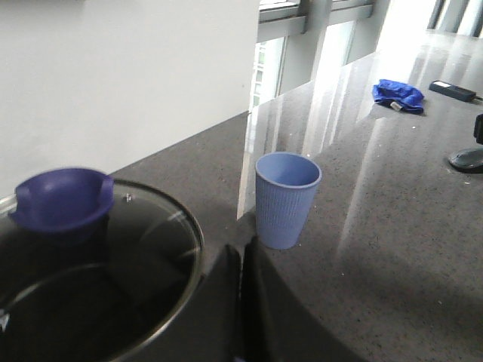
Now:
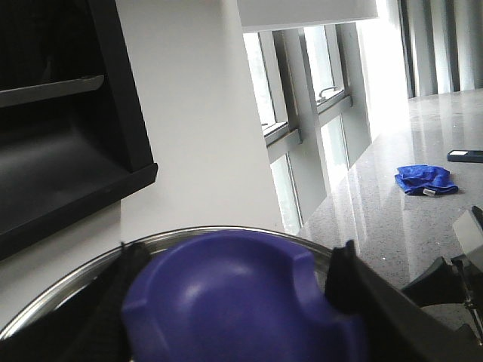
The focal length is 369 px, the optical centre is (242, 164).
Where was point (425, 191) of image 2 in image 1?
[393, 103]
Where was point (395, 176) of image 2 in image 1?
[374, 86]
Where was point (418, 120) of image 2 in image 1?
[427, 49]
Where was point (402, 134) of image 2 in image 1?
[402, 56]
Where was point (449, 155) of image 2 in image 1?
[432, 84]
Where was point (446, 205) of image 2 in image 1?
[404, 121]
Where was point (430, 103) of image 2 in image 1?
[445, 39]
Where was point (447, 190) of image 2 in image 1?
[412, 109]
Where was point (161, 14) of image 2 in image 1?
out of view
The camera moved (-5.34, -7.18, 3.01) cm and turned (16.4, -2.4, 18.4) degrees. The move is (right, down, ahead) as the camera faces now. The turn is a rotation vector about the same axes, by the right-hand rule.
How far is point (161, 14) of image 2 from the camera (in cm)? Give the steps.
In image 1: out of view, so can't triangulate
Depth ≈ 52.7 cm
